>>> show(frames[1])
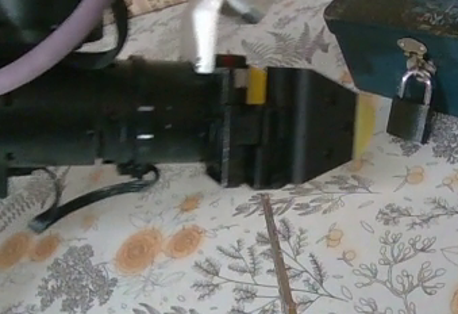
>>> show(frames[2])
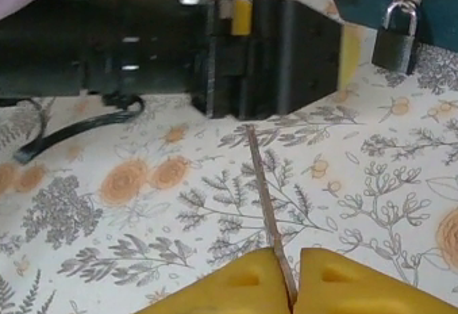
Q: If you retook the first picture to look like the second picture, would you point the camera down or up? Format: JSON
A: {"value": "down"}
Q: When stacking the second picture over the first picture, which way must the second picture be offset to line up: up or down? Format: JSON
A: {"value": "down"}
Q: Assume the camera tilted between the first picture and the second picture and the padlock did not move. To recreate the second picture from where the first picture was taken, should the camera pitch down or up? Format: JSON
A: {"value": "down"}
